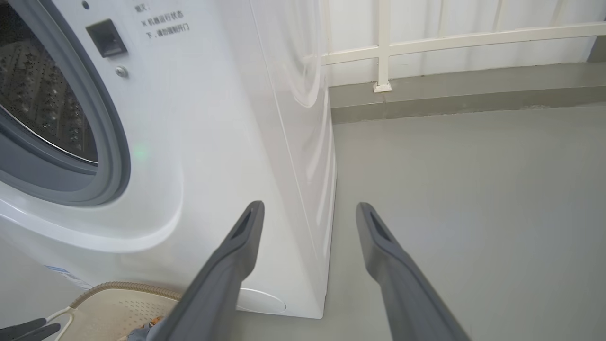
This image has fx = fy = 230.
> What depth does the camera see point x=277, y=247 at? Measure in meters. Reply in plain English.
Seen from the camera, point x=277, y=247 lies at a depth of 0.249 m.
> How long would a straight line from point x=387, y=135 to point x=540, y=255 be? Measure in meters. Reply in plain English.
In the real scene, point x=387, y=135 and point x=540, y=255 are separated by 0.537 m, point to point.
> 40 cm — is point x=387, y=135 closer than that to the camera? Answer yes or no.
No
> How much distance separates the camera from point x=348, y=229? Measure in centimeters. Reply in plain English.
In camera coordinates, point x=348, y=229 has a depth of 55.5 cm.
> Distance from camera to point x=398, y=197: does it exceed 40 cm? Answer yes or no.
Yes
